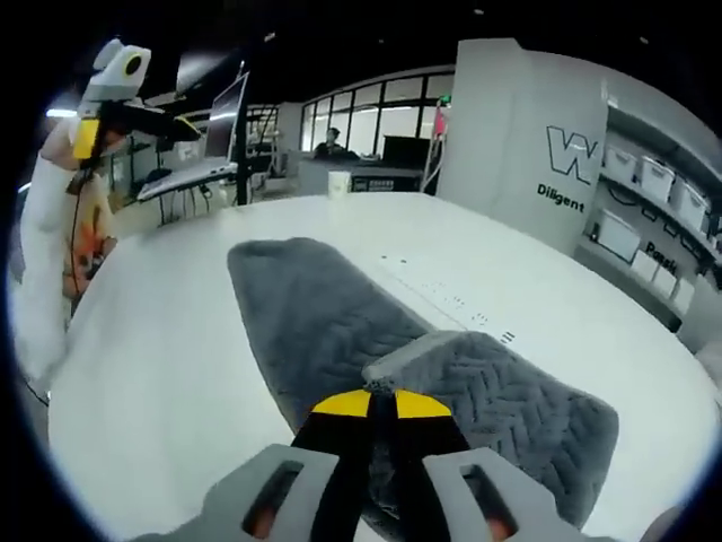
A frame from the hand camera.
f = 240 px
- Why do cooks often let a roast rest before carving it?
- Resting helps the meat hold on to its juices when it is cut.
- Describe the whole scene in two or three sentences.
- A gripper with yellow-tipped black jaws reaches over a white table where a dark grey quilted cloth lies partly folded. Another gripper and an open laptop are at the left, and shelves with white bins stand at the right. Behind the table is an office-like room with windows and a pale wall bearing the word "Diligent".
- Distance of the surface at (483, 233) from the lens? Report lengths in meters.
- roughly 0.615m
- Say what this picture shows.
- A wide-angle view shows a gripper at a grey textured cloth on a white table in a workspace.
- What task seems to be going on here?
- The gripper seems to be folding or unfolding a grey cloth on the table.
